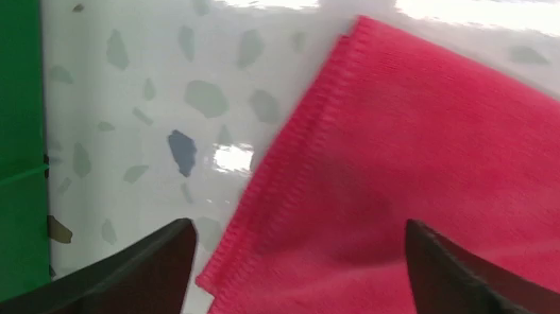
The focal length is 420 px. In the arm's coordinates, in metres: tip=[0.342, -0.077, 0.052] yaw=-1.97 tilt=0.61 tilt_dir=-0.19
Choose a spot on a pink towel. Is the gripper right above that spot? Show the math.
Pink towel: at (405, 129)
Going straight down, the gripper lands at: (312, 197)
Error right in the picture ≈ 0.038 m
Error up in the picture ≈ 0.031 m
Picture right, in the arm's axes = (cos(yaw), sin(yaw)) = (cos(-1.97), sin(-1.97)) = (-0.389, -0.921)
Picture up, in the arm's axes = (-sin(yaw), cos(yaw)) = (0.921, -0.389)
Move = error right × picture right + error up × picture up = 0.038 × (-0.389, -0.921) + 0.031 × (0.921, -0.389) = (0.014, -0.047) m
Goal = tip + move = (0.342, -0.077) + (0.014, -0.047) = (0.356, -0.124) m
Length of the move = √(0.014² + (-0.047)²) = 0.049 m
Lined up (within 0.02 m)? 0.049 ≥ 0.02, so no
